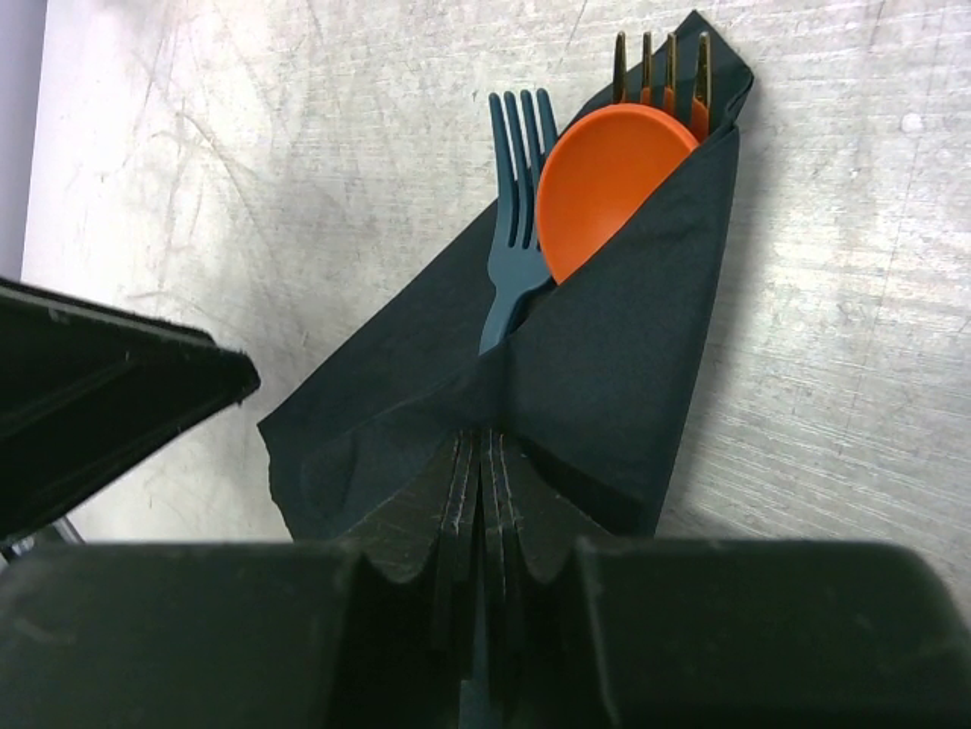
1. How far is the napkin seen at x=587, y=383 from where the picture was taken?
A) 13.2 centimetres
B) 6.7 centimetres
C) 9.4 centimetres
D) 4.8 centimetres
A
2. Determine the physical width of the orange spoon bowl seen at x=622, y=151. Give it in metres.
0.022 metres
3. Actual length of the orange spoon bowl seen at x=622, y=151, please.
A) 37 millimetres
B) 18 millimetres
A
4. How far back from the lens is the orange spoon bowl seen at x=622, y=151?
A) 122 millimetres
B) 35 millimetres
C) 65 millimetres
A
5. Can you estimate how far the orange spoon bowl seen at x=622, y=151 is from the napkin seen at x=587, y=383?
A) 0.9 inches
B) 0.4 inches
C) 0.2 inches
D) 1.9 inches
D
